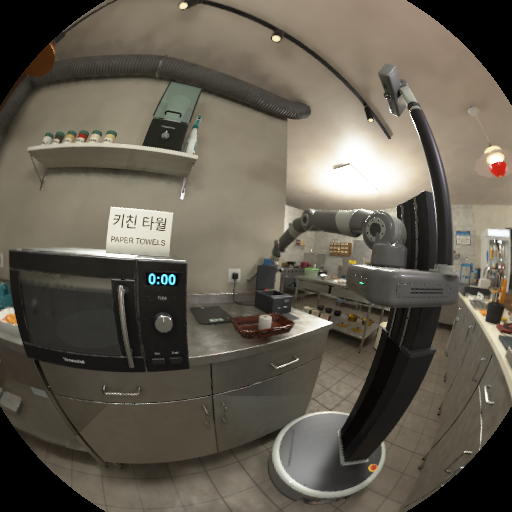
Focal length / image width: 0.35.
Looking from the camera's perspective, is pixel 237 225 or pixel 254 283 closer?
pixel 237 225

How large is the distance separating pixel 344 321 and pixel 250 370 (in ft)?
7.862

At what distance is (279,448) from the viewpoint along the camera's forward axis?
485 millimetres

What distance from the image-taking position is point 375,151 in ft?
5.351

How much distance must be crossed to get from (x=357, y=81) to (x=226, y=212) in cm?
150.0

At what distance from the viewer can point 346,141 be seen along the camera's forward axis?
5.319 ft

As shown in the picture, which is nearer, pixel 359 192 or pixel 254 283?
pixel 254 283

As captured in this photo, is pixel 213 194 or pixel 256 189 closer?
pixel 213 194

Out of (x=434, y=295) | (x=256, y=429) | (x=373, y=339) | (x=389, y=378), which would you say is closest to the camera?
(x=434, y=295)

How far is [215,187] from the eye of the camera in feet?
3.325

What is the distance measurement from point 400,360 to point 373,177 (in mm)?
2943

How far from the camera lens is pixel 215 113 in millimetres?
955

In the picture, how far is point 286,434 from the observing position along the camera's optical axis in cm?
57.8

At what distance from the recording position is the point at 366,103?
938 mm

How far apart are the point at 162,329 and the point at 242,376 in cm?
40.1

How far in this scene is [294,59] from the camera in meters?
0.692

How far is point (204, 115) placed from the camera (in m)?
0.917

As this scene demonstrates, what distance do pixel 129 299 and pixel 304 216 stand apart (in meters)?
0.737

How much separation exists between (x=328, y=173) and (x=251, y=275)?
7.810ft

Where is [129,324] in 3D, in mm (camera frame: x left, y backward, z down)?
(269, -295, 146)

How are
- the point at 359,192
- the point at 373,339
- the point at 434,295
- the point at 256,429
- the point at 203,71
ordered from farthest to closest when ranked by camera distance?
the point at 359,192, the point at 373,339, the point at 203,71, the point at 256,429, the point at 434,295

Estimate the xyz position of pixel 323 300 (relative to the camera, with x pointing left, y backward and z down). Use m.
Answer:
(-1.907, -4.705, 1.257)

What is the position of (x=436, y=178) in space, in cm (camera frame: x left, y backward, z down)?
(-45.9, -25.6, -19.7)
